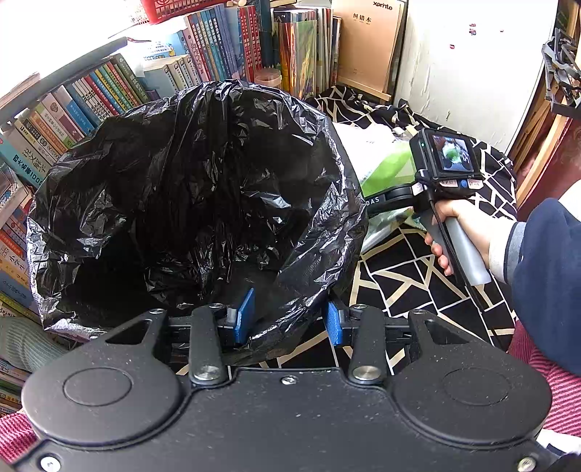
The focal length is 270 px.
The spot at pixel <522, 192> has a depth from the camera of 49.3 cm.
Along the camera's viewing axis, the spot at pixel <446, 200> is 28.6 cm out.
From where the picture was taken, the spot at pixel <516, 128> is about 50.2 cm away.
